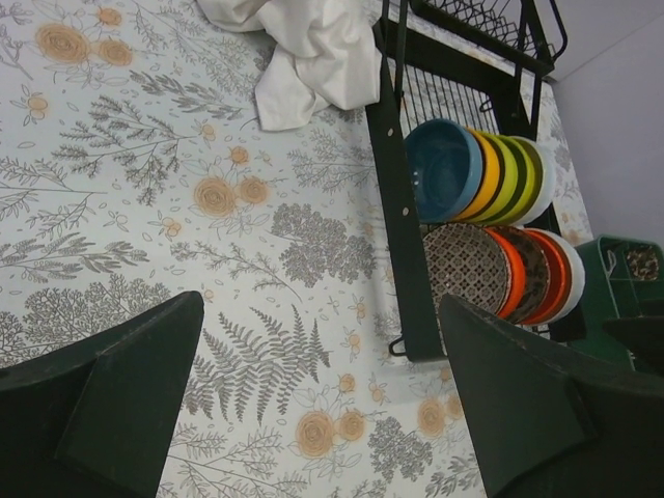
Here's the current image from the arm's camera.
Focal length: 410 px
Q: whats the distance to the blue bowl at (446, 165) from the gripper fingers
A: approx. 14.5 inches
